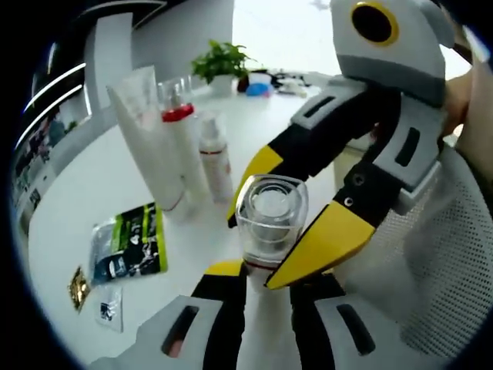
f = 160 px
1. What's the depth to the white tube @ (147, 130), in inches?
about 4.5 inches
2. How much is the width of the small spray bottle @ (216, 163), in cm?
about 3.0 centimetres
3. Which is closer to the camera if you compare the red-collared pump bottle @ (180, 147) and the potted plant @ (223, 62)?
the red-collared pump bottle
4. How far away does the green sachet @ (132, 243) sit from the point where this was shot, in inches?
about 6.2 inches
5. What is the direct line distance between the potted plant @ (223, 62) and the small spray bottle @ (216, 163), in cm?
about 82.6 centimetres
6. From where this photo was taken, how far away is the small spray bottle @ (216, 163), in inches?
about 6.8 inches
